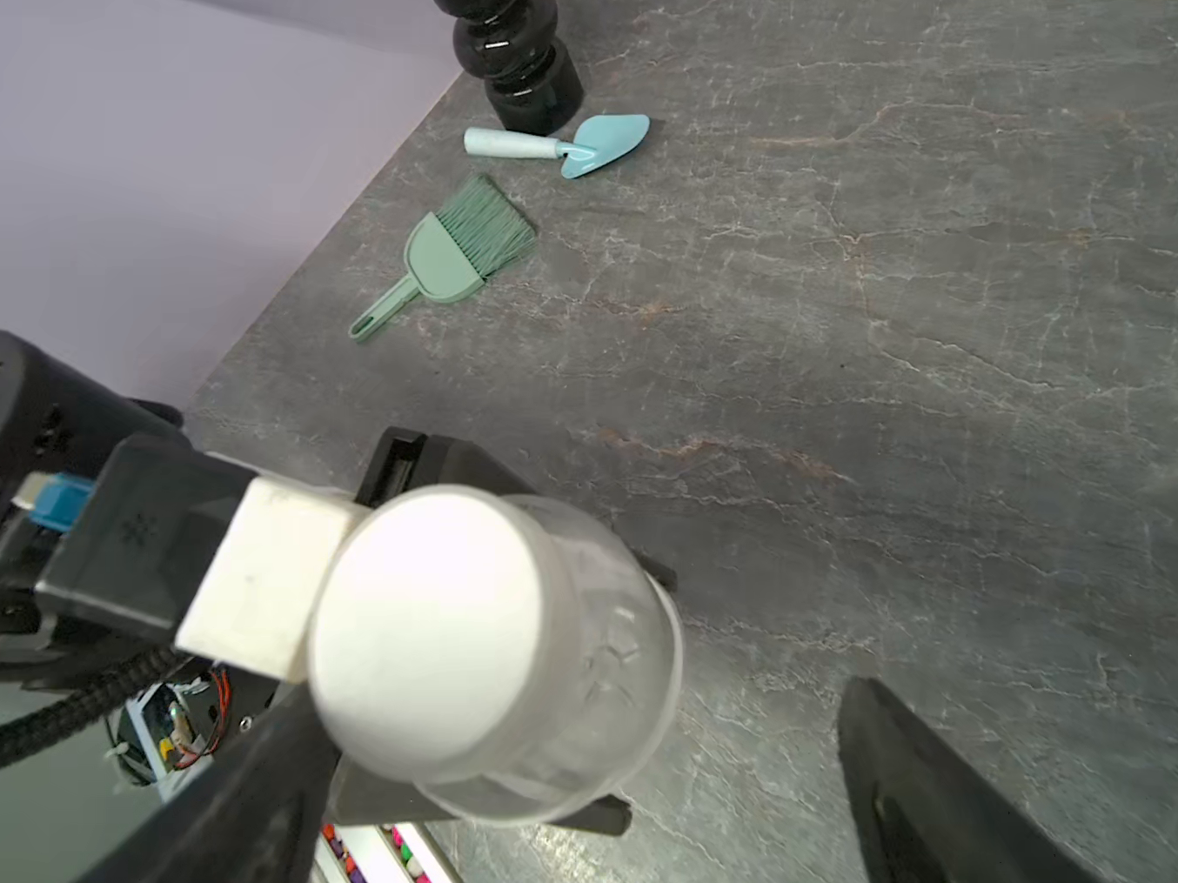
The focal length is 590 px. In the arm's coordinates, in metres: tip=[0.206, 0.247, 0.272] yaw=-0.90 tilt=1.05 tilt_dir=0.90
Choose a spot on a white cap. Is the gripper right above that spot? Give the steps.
White cap: pixel (431, 628)
Going straight down, the gripper lands at: (650, 731)
Offset right in the image ≈ -0.016 m
Offset up in the image ≈ 0.010 m
Image right, in the arm's axes = (cos(yaw), sin(yaw)) = (cos(-0.90), sin(-0.90)) = (0.622, -0.783)
Image up, in the arm's axes = (-sin(yaw), cos(yaw)) = (0.783, 0.622)
Move = offset right · image right + offset up · image up = -0.016 · (0.622, -0.783) + 0.010 · (0.783, 0.622) = (-0.002, 0.019) m
New position = tip + move = (0.206, 0.247) + (-0.002, 0.019) = (0.204, 0.266) m
Distance to move = √((-0.002)² + 0.019²) = 0.019 m
Lined up (within 0.02 m)? 0.019 < 0.02, so yes
